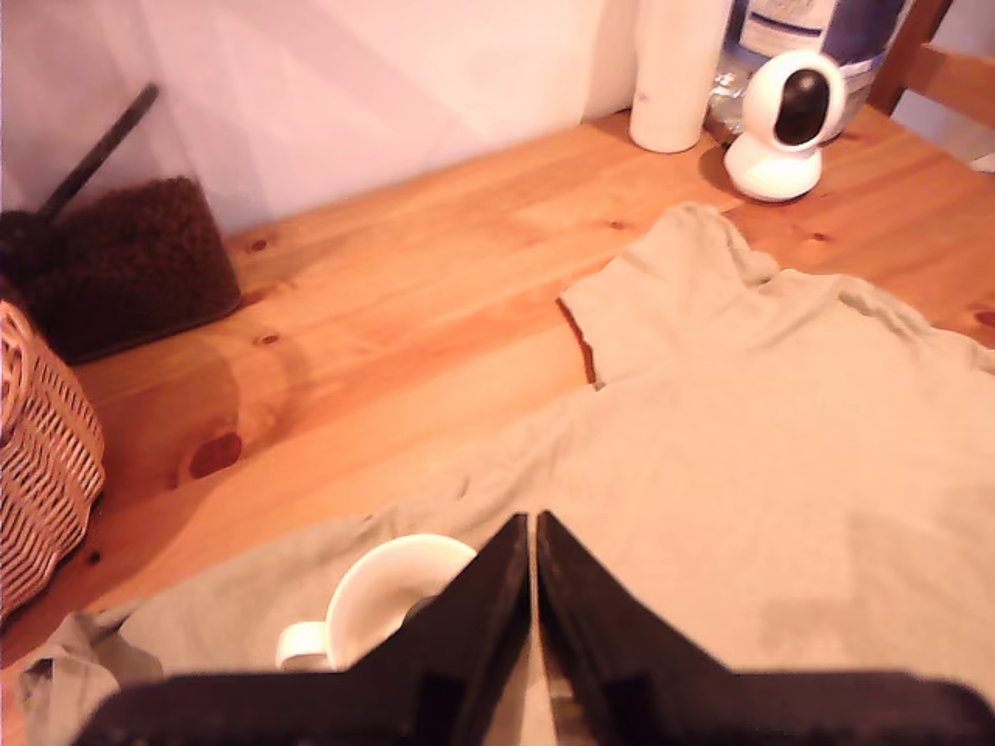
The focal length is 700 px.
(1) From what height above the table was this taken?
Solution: It's 39.9 cm up.
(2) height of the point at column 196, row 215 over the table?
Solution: Its height is 7.5 cm.
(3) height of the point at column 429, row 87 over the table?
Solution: It's 8.1 cm up.
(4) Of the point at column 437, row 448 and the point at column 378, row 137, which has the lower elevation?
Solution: The point at column 437, row 448 is lower.
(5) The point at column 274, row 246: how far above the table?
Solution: Its height is 0.0 cm.
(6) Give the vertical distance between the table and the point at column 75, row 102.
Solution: It's 14.3 cm up.
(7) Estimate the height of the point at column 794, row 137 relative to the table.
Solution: It's 6.1 cm up.
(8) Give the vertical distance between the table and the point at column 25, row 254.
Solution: Its height is 9.3 cm.
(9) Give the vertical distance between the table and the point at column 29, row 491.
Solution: Its height is 7.2 cm.
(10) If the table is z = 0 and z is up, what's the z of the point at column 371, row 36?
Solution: It's 13.6 cm up.
